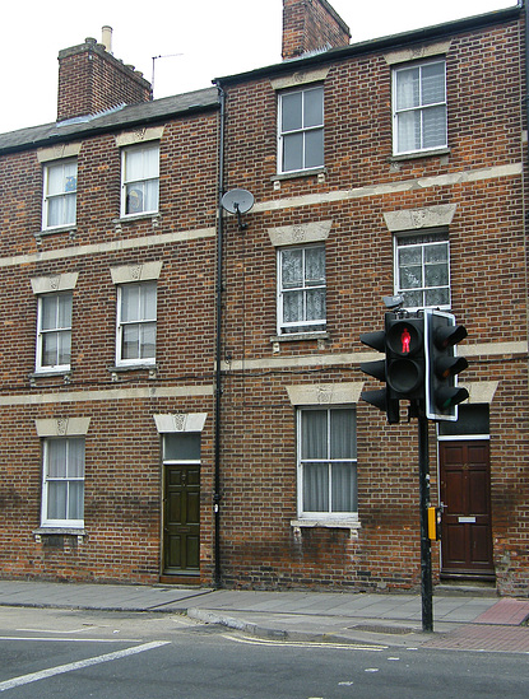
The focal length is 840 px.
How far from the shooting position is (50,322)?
18.5 metres

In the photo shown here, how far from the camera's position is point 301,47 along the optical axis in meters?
18.0

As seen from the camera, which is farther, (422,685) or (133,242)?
(133,242)

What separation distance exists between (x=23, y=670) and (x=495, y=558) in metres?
7.76

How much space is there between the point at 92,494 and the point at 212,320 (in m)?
4.42

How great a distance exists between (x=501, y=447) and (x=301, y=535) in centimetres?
388

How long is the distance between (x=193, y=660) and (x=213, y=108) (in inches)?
454

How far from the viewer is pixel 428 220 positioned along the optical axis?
48.1 ft

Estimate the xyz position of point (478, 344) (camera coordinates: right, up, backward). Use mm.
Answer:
(3551, 84, -13961)

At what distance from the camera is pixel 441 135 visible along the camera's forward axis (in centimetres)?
1504

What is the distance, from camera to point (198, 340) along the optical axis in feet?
54.2

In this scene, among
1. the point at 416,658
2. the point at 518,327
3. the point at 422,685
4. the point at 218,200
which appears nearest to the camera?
the point at 422,685

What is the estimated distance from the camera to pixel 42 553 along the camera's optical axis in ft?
58.1

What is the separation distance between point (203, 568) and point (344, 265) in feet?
20.5

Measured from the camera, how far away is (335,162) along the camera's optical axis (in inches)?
619

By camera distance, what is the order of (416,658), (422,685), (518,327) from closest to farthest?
(422,685) < (416,658) < (518,327)

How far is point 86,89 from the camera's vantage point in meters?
21.1

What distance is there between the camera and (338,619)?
465 inches

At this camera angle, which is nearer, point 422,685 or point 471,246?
point 422,685

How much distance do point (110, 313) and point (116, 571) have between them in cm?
524

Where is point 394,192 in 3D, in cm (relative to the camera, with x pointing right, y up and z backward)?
(232, 279, -1508)

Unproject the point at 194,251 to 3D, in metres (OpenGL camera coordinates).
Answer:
(-1.39, 1.95, -16.86)

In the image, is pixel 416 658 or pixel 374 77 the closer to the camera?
pixel 416 658
